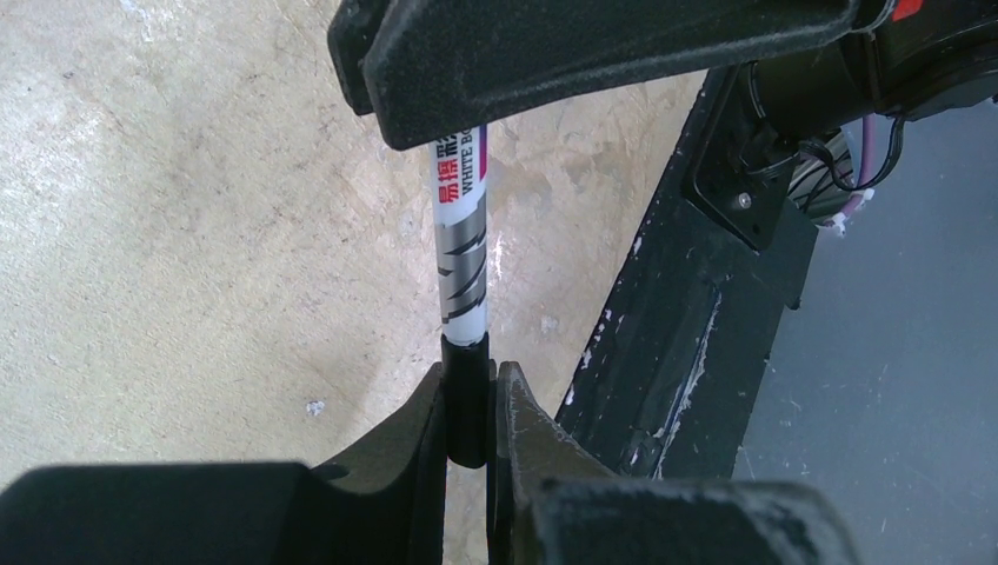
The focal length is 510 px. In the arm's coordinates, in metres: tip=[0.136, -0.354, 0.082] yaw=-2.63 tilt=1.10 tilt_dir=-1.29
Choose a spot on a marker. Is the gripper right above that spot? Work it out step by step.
Marker: pixel (463, 252)
Where the gripper would land: (416, 375)
Error right in the picture ≈ -0.026 m (measured in the arm's xy plane; from this camera angle, the point appears right of the landing spot)
Error up in the picture ≈ 0.019 m
Picture right, in the arm's axes = (cos(yaw), sin(yaw)) = (cos(-2.63), sin(-2.63)) = (-0.872, -0.490)
Picture up, in the arm's axes = (-sin(yaw), cos(yaw)) = (0.490, -0.872)
Move = error right × picture right + error up × picture up = -0.026 × (-0.872, -0.490) + 0.019 × (0.490, -0.872) = (0.032, -0.004) m
Target = tip + move = (0.136, -0.354) + (0.032, -0.004) = (0.168, -0.358) m
Length of the move = √(0.032² + (-0.004)²) = 0.032 m
Lined up (within 0.02 m)? 0.032 ≥ 0.02, so no
